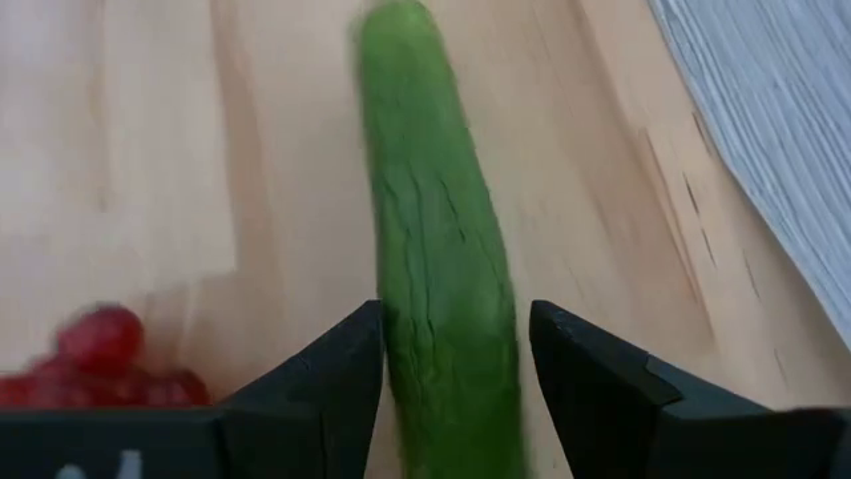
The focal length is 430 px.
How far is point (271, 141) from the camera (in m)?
0.155
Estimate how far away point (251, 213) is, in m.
0.149
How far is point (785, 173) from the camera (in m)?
0.131
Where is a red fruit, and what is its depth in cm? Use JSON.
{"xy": [101, 339], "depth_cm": 11.2}
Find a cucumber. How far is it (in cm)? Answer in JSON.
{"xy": [444, 280], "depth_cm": 11.0}
